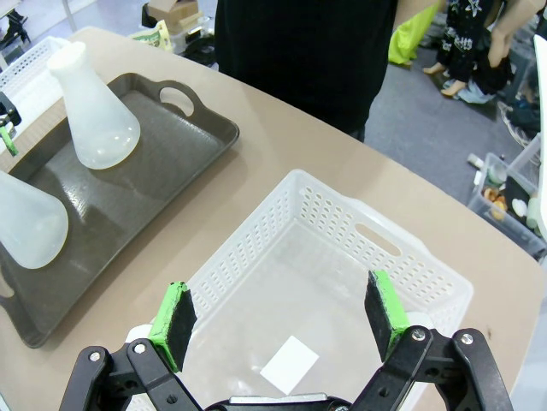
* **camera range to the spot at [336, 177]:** 39.3 cm
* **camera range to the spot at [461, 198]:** 135.8 cm
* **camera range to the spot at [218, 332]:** 29.9 cm
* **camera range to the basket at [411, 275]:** 29.5 cm
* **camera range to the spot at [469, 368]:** 6.9 cm
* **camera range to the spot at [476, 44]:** 148.6 cm
